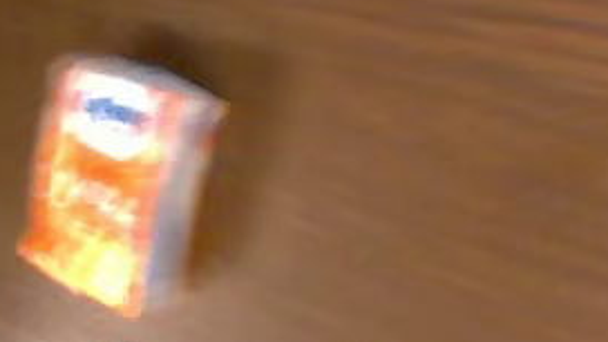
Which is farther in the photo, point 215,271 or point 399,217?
point 215,271

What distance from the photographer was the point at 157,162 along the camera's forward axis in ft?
0.710

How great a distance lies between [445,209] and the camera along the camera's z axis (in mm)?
216

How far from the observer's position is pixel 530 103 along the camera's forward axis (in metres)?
0.206

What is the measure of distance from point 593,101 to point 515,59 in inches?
0.90

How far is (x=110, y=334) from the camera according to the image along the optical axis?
26.3 centimetres

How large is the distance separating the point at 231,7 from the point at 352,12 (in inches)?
1.64

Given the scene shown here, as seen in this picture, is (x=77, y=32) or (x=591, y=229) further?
(x=77, y=32)

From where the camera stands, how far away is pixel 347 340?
9.05 inches

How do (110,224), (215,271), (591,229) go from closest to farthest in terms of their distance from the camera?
(591,229)
(110,224)
(215,271)

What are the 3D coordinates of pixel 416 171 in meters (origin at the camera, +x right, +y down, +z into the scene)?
(0.032, 0.000, 0.218)

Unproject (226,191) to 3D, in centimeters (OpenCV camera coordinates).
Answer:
(-2.6, 0.7, 24.2)

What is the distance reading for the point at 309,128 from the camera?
0.230 m

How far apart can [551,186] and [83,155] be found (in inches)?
5.50

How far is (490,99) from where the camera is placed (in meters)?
0.210

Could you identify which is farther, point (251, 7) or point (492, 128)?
point (251, 7)

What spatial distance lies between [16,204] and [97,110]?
0.248 feet

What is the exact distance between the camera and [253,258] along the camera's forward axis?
0.240 metres

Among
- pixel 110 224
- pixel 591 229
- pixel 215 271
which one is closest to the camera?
pixel 591 229

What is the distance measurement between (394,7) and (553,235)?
0.078 metres

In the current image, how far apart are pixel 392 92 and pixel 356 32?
21 millimetres

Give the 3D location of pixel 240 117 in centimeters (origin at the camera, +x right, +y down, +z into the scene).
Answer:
(-2.1, -1.8, 23.8)

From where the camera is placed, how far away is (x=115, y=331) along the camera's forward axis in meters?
0.262
